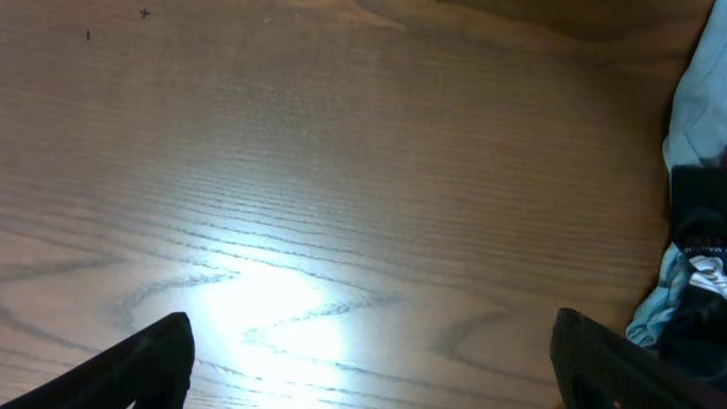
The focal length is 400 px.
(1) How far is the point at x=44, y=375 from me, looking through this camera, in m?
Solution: 0.29
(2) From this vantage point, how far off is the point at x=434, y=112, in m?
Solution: 0.26
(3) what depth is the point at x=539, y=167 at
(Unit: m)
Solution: 0.27
